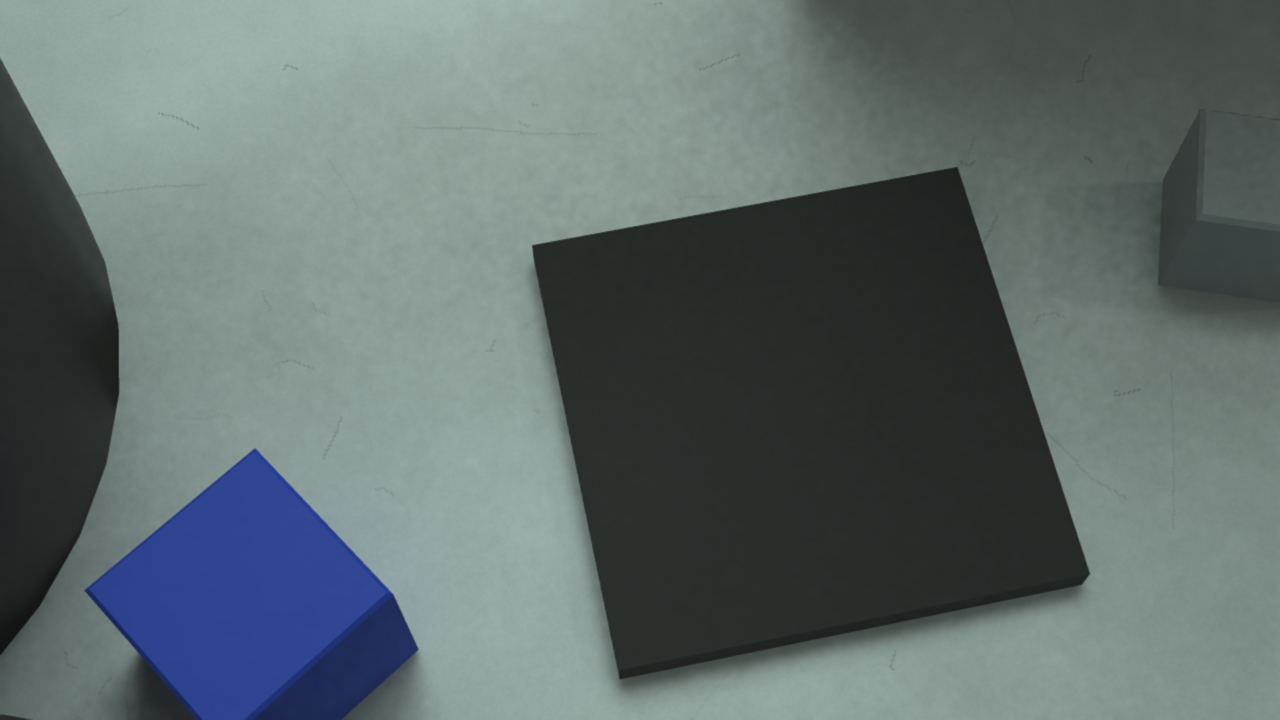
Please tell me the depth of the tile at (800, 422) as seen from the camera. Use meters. 0.376 m
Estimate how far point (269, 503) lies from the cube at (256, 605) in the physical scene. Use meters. 0.020 m
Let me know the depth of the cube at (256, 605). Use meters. 0.326 m
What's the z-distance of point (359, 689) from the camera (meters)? 0.352 m
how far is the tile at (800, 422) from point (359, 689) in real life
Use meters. 0.108 m
